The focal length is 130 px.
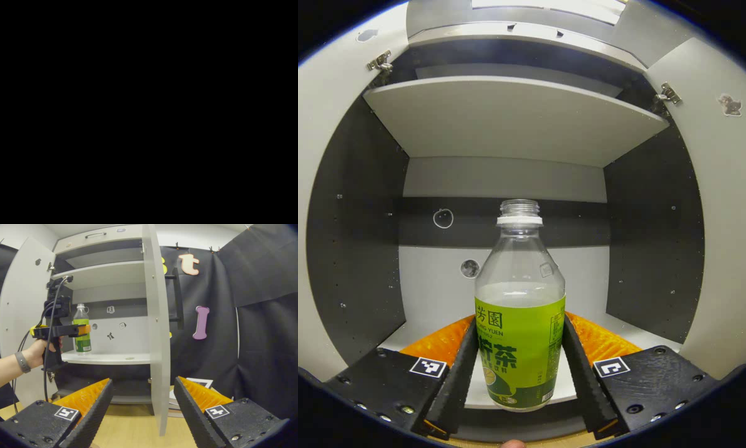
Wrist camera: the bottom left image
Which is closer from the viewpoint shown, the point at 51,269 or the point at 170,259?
the point at 51,269

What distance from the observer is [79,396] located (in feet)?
0.317

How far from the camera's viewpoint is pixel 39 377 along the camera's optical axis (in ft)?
1.248

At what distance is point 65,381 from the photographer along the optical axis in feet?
1.963

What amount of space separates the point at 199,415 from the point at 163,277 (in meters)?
0.232

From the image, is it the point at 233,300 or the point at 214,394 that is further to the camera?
the point at 233,300

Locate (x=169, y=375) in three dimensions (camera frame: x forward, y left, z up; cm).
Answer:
(21.7, -3.6, -7.8)

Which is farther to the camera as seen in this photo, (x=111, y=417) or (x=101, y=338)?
(x=101, y=338)

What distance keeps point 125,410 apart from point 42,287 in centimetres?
81.8

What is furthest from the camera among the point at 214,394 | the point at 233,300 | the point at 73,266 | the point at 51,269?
the point at 233,300

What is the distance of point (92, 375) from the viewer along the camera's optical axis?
0.819 meters

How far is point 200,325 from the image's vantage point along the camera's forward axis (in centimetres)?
98.7

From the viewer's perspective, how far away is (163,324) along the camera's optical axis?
21.5 centimetres

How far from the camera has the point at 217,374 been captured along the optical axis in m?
1.026

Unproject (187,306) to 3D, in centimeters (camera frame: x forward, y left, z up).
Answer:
(97.7, -31.3, 25.9)

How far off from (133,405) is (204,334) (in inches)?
31.14

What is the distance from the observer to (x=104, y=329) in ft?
2.385

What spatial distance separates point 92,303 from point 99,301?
0.049 m

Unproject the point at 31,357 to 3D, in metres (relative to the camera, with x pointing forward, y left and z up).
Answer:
(0.203, 0.272, -0.063)

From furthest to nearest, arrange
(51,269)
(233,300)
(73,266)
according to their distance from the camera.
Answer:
(233,300) → (73,266) → (51,269)

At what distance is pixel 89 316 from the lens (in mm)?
722

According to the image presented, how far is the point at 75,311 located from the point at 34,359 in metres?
0.594

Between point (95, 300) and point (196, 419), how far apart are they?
0.801 m
